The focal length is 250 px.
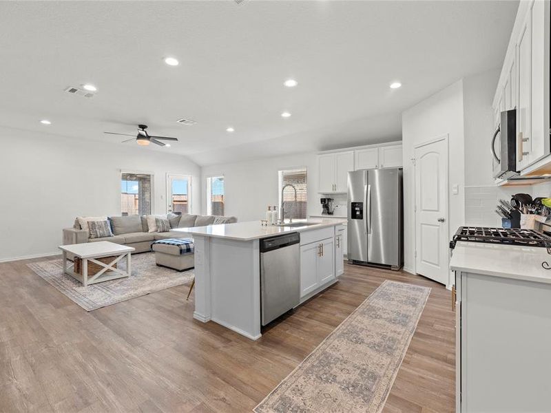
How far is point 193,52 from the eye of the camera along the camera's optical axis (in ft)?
8.50

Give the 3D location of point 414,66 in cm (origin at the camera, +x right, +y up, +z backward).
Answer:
(159, 159, -284)

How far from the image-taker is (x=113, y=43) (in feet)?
8.00

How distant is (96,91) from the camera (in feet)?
11.6

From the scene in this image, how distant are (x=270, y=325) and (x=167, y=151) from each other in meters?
6.76

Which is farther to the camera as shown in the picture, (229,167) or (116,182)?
(229,167)

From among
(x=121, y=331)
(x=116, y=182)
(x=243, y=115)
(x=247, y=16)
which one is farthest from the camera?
(x=116, y=182)

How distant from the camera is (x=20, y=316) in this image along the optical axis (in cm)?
281

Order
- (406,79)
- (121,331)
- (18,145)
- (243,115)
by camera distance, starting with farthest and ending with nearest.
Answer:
1. (18,145)
2. (243,115)
3. (406,79)
4. (121,331)

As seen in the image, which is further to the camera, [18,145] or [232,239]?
[18,145]

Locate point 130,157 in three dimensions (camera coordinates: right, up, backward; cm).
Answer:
(-395, 133, -707)

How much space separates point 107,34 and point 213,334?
9.47 ft

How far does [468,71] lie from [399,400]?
348cm

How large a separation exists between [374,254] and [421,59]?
3.10 m

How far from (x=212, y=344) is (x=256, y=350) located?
0.40m

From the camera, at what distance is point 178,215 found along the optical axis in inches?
278

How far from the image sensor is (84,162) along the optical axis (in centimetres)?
630

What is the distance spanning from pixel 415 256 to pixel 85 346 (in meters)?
4.29

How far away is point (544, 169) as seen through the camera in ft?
4.28

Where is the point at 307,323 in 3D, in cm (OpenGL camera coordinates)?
(33, -118, -255)

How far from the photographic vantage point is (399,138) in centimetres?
512

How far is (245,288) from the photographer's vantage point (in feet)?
7.54

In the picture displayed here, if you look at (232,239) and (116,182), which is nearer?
(232,239)
